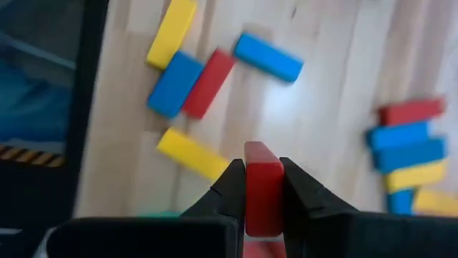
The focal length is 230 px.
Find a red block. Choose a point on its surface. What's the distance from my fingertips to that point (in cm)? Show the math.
Where the fingertips would meet: pixel (255, 170), depth: about 10.9 cm
Red block: pixel (222, 61), depth: about 24.2 cm
Ahead = object depth - fingertip depth = 24.2 - 10.9 = 13.3 cm
Right of the fingertips: about -2.1 cm
Down from the fingertips: about -9.0 cm
Distance = sqrt(ahead^2 + right^2 + down^2) = sqrt(13.3^2 + (-2.1)^2 + (-9.0)^2) = 16.2 cm
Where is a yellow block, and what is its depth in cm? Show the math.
Pixel: (175, 24)
Edges: (159, 27), (184, 38)
Size in the image = sqrt((184 - 159)^2 + (38 - 27)^2) = 27 px
Physical size: about 2.6 cm
Depth = focal length * physical size / size in the image = 230 * 2.6 / 27 = 22.1 cm
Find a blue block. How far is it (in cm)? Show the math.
Pixel: (255, 51)
Edges: (237, 42), (298, 73)
Size in the image = sqrt((298 - 237)^2 + (73 - 42)^2) = 68 px
Physical size: about 7.4 cm
Depth = focal length * physical size / size in the image = 230 * 7.4 / 68 = 25.0 cm
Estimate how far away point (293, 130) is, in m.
0.275
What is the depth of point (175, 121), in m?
0.255
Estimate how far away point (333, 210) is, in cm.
6.2
